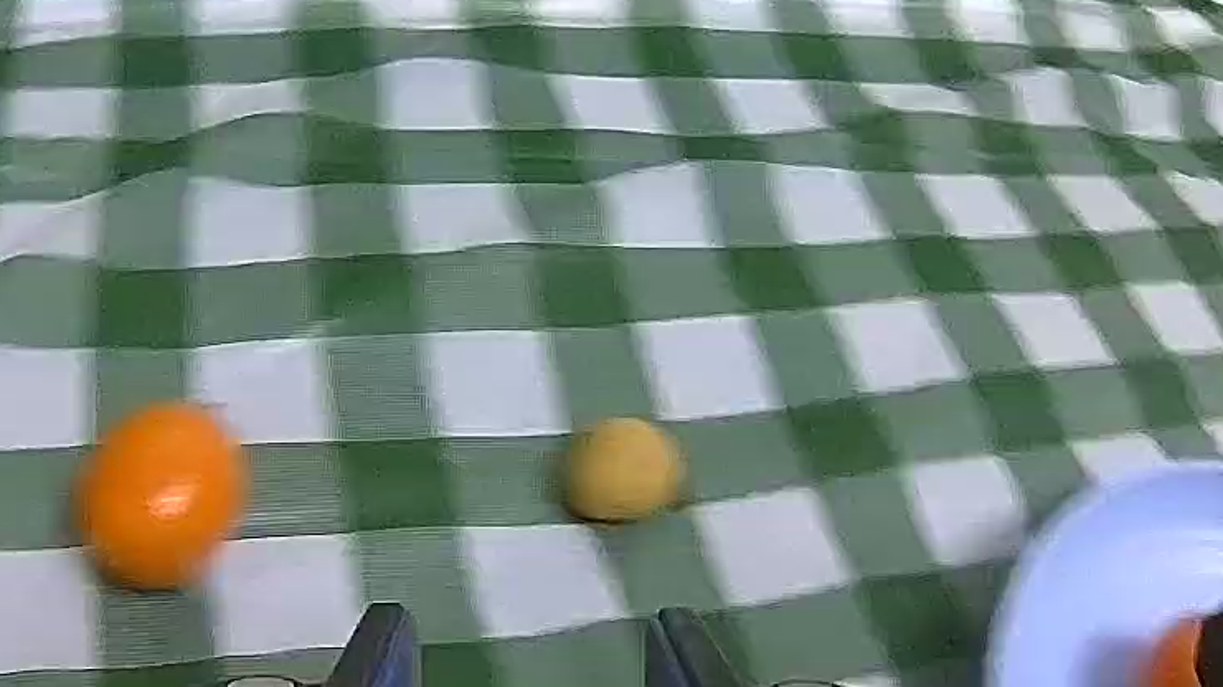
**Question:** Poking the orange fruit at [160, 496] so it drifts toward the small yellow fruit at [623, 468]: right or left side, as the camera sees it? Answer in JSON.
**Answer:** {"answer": "left"}

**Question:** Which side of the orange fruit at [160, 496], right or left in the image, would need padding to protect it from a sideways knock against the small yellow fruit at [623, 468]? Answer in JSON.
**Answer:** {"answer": "right"}

